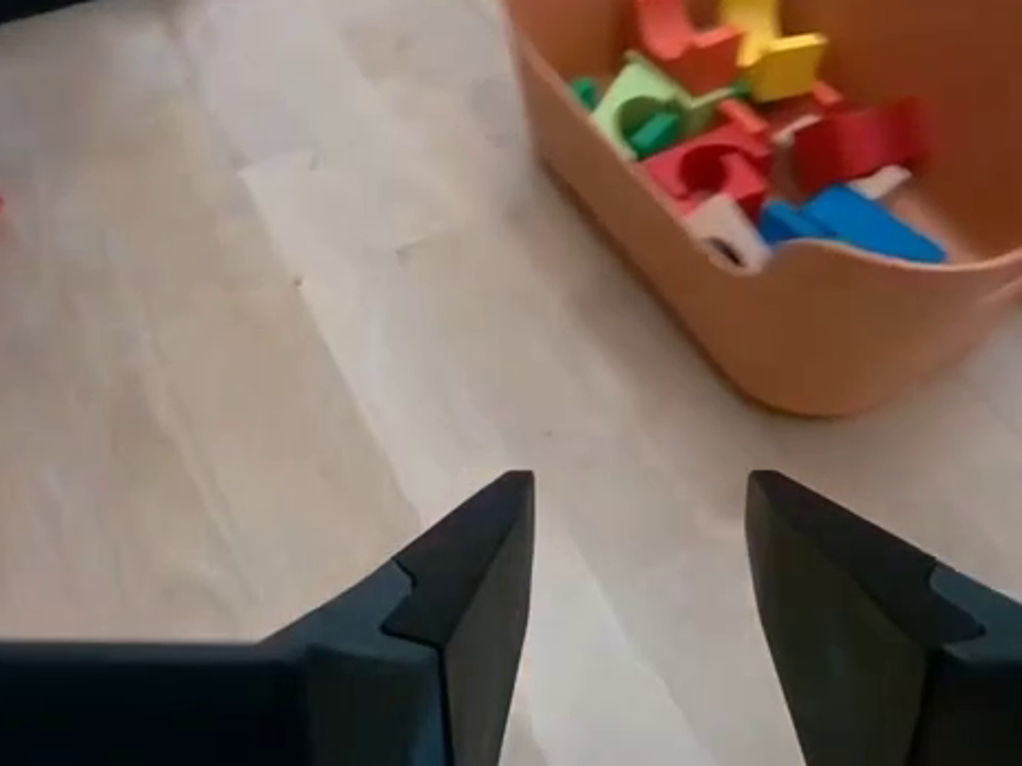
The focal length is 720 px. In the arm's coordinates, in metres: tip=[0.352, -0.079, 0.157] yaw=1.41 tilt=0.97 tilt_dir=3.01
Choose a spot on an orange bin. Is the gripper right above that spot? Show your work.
Orange bin: at (921, 303)
Spot straight below the gripper: (623, 703)
Gap right in the image ≈ 0.091 m
Gap up in the image ≈ 0.093 m
Image right, in the arm's axes = (cos(yaw), sin(yaw)) = (cos(1.41), sin(1.41)) = (0.160, 0.987)
Image up, in the arm's axes = (-sin(yaw), cos(yaw)) = (-0.987, 0.160)
Move = gap right × image right + gap up × image up = 0.091 × (0.160, 0.987) + 0.093 × (-0.987, 0.160) = (-0.077, 0.105) m
Goal = tip + move = (0.352, -0.079) + (-0.077, 0.105) = (0.275, 0.026) m
Distance to move = √((-0.077)² + 0.105²) = 0.130 m
Lined up (within 0.02 m)? 0.130 ≥ 0.02, so no
